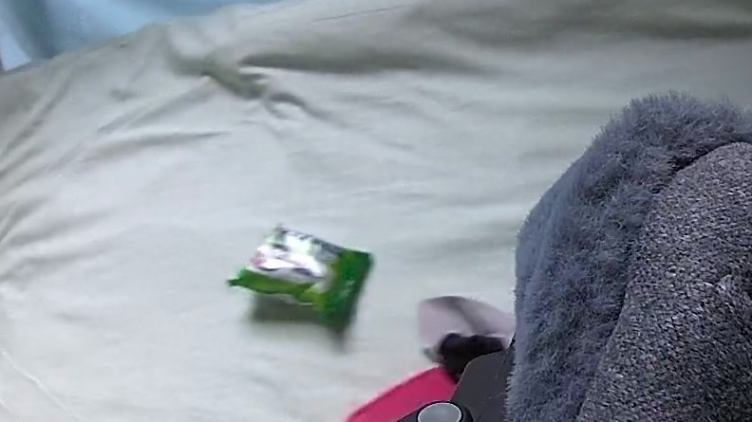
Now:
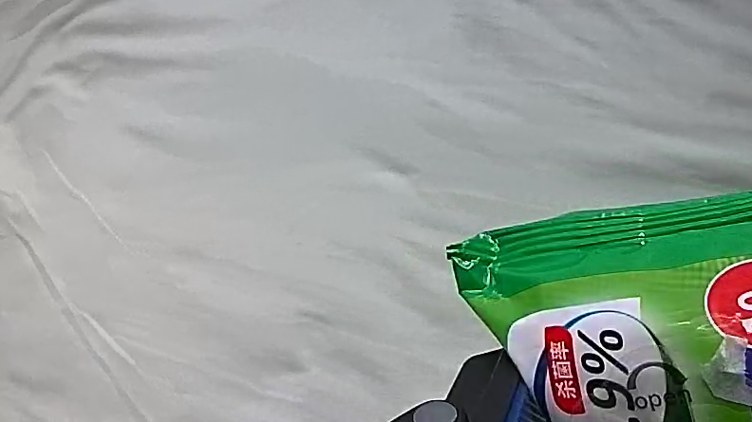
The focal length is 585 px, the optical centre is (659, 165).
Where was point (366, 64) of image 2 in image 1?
[222, 217]
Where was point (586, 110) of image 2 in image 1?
[408, 205]
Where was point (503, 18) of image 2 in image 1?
[327, 146]
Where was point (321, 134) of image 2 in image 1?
[196, 284]
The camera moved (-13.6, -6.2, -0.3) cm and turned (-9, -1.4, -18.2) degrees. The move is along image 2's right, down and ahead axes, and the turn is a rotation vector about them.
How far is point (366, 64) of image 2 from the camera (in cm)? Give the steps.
In image 1: (222, 217)
Lens distortion: too large to triangulate
Depth by eye ≈ 43.3 cm
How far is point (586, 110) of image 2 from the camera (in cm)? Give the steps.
In image 1: (408, 205)
Lens distortion: too large to triangulate
Depth by eye ≈ 48.1 cm
